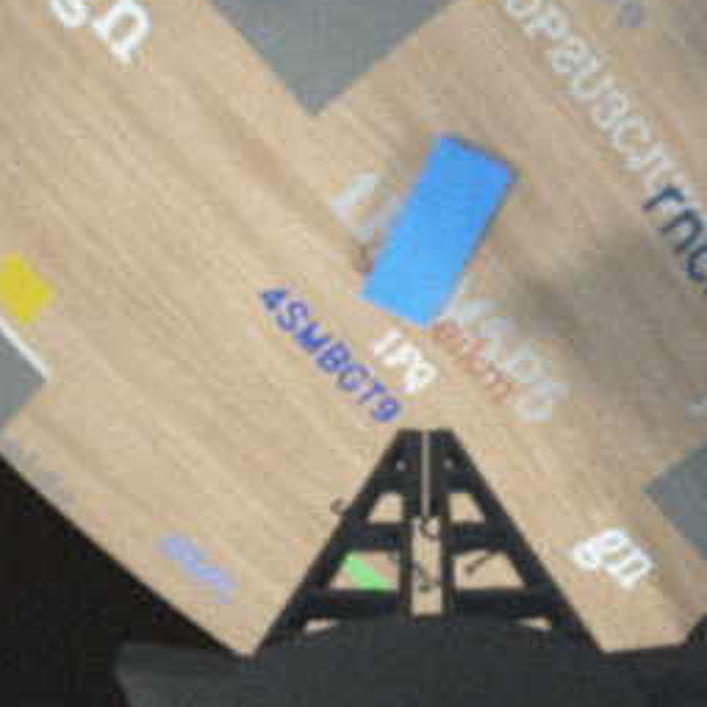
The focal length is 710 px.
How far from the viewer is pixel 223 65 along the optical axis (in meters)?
0.256

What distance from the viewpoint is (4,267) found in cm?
30.1

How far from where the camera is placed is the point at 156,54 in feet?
0.838

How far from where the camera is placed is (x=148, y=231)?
288mm

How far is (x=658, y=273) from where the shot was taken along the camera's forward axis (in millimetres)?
276

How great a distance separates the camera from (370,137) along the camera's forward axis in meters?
0.263

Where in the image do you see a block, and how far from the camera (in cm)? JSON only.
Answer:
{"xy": [433, 231], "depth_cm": 25.6}

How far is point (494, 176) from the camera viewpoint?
0.803 ft
